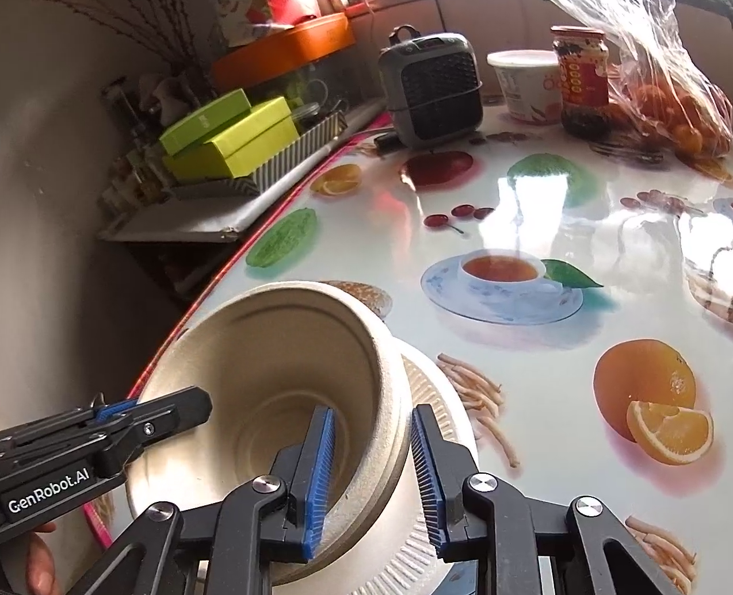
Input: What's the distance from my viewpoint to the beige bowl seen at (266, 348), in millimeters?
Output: 171 mm, roughly.
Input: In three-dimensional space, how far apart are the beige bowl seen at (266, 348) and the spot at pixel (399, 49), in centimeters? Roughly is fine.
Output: Close to 33 cm.
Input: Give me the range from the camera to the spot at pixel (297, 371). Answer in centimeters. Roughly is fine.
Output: It's about 17 cm away.
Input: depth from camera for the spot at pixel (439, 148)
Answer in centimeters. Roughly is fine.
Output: 39 cm.
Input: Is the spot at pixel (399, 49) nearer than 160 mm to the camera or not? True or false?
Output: false
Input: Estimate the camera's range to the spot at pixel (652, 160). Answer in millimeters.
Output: The spot at pixel (652, 160) sits about 263 mm away.
